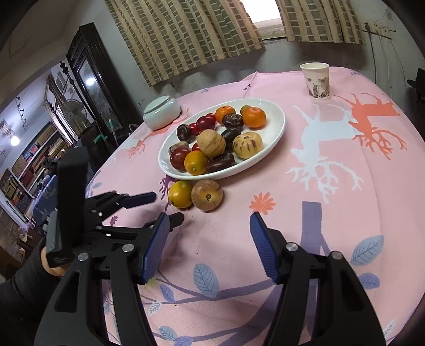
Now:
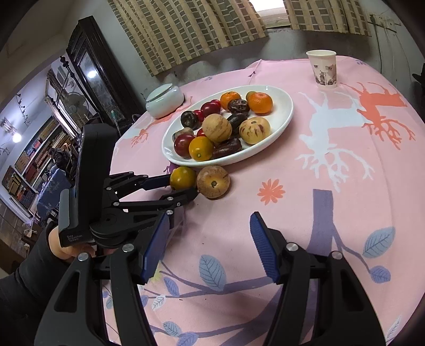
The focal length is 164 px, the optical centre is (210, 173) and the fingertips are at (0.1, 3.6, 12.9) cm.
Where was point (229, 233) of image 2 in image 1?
[223, 242]
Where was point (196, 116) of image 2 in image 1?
[190, 130]
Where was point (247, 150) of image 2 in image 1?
[239, 165]
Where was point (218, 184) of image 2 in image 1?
[213, 197]
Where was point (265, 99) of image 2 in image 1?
[259, 114]
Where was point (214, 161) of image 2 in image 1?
[208, 176]
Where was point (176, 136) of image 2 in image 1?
[172, 150]
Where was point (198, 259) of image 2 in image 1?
[193, 267]
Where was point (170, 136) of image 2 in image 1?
[167, 148]
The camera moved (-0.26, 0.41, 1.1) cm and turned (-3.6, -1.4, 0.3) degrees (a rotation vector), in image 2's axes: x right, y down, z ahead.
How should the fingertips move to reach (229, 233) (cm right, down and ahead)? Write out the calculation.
In image 1: (223, 242)
Lens distortion: small
Without the rotation = (223, 242) rotated by (3.6, 1.4, -0.3) degrees = (227, 230)
Parallax in y = 230 - 233 = -3 px, too small to triangulate
Estimated depth ≈ 17.1 cm
Right of the camera ≈ 2.1 cm
Down from the camera ≈ 6.5 cm
From the fingertips = (right, down, depth) - fingertips = (2.1, 6.5, 17.1) - (0.1, 3.6, 12.9) = (2.0, 2.9, 4.2) cm
Would closing now pinch that exact spot? no
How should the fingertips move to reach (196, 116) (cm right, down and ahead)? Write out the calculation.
In image 1: (190, 130)
Lens distortion: small
Without the rotation = (190, 130) rotated by (3.6, 1.4, -0.3) degrees = (193, 119)
Parallax in x = 193 - 196 = -3 px, too small to triangulate
Estimated depth ≈ 33.0 cm
Right of the camera ≈ -2.9 cm
Down from the camera ≈ -12.1 cm
From the fingertips = (right, down, depth) - fingertips = (-2.9, -12.1, 33.0) - (0.1, 3.6, 12.9) = (-3.0, -15.7, 20.1) cm
Would closing now pinch that exact spot? no
